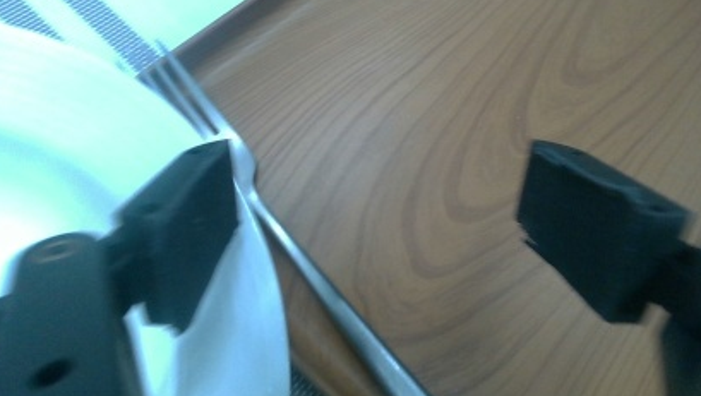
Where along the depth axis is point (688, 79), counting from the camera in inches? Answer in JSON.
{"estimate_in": 7.3}
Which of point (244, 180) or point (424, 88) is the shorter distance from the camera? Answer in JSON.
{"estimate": "point (244, 180)"}
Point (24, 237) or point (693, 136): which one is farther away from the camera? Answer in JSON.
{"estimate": "point (693, 136)"}
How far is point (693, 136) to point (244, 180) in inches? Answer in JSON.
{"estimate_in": 8.2}
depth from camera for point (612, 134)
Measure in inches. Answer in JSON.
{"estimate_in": 6.6}
